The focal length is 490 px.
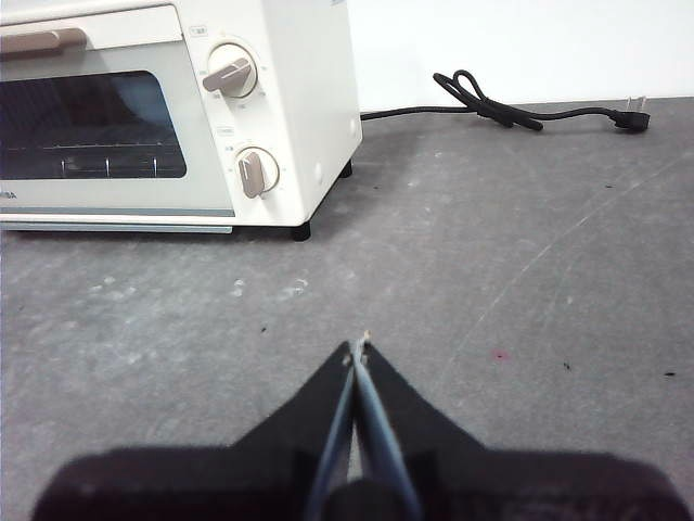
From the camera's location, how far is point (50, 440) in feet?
0.91

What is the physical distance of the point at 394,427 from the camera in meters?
0.09

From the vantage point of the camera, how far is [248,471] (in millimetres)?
54

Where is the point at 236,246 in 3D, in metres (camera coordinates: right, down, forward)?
(-0.108, -0.011, 0.444)

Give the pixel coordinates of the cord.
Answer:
[521,112]

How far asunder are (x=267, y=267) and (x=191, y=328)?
0.08 m

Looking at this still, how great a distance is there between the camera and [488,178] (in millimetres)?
509

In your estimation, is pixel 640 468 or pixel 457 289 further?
pixel 457 289

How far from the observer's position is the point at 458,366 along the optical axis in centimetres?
29.1

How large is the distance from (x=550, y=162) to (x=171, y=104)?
0.38 m

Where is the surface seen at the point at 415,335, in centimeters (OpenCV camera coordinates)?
(3.9, 5.0, 31.7)

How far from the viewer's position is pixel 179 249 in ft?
1.49

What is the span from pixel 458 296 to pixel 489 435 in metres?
0.12

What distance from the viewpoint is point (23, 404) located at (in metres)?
0.30

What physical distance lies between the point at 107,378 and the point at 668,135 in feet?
1.96

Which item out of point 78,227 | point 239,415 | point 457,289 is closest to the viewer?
point 239,415

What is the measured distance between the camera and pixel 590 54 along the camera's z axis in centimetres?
65.1

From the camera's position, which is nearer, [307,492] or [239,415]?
[307,492]
